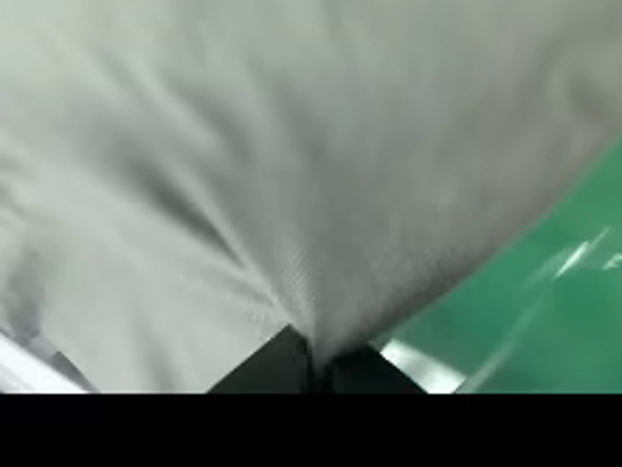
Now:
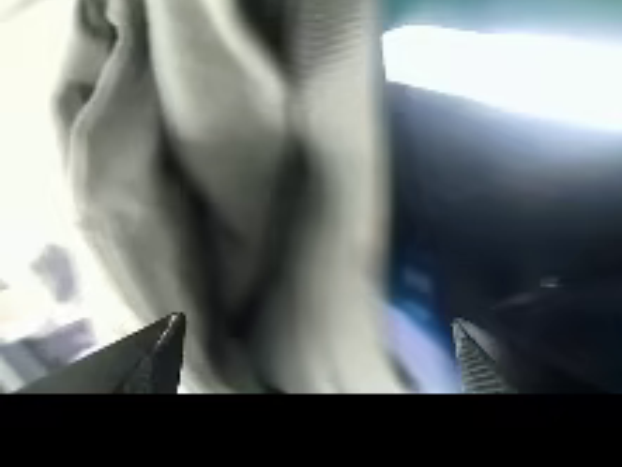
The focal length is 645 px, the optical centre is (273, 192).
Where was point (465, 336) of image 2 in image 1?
on the gripper
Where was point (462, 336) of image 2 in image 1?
on the gripper
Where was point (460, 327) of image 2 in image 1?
on the gripper
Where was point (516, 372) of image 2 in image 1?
on the gripper
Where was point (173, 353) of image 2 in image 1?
on the gripper
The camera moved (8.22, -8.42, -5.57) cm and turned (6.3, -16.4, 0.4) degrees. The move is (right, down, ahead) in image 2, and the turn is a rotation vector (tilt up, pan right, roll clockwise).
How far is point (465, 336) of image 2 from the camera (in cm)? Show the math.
Match in image 1: it moves with the camera, so can't triangulate
Depth by eye ≈ 15.2 cm
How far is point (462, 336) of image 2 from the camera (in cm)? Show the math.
Match in image 1: it moves with the camera, so can't triangulate
Depth by eye ≈ 15.4 cm
